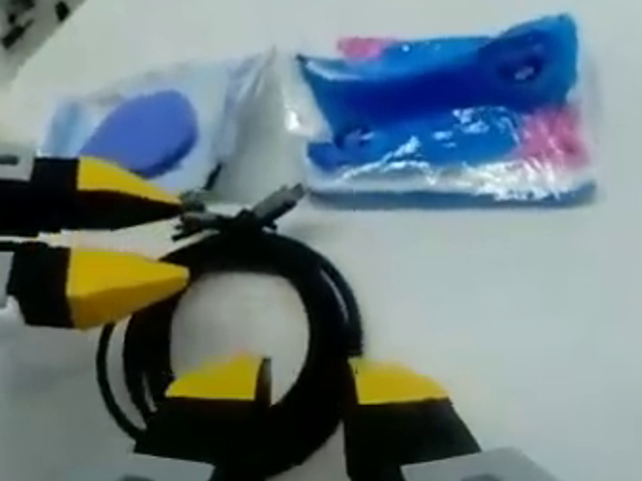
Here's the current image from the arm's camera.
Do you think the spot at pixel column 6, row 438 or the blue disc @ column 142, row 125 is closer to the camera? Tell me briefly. The spot at pixel column 6, row 438, by the look of it.
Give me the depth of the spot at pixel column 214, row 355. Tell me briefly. It's roughly 0.16 m from the lens.
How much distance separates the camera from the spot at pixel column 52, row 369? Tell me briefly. Looks like 0.19 m.
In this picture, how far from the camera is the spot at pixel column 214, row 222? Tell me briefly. Roughly 0.18 m from the viewpoint.
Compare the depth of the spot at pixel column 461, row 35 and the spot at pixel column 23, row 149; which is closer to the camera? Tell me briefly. It's the spot at pixel column 23, row 149.
